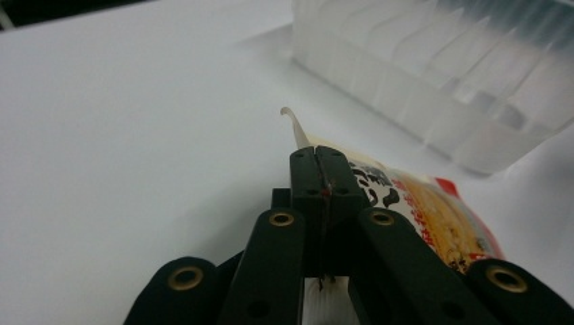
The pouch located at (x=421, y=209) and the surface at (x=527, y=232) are 12 cm apart.
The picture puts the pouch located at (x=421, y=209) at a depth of 13 cm.
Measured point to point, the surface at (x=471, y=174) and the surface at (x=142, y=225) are 24 cm apart.
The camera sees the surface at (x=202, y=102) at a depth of 24 cm.
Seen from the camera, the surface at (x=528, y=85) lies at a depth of 27 cm.
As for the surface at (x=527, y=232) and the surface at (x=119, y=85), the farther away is the surface at (x=119, y=85).
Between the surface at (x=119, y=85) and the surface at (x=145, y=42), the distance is 7 cm.
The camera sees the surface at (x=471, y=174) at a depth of 23 cm.
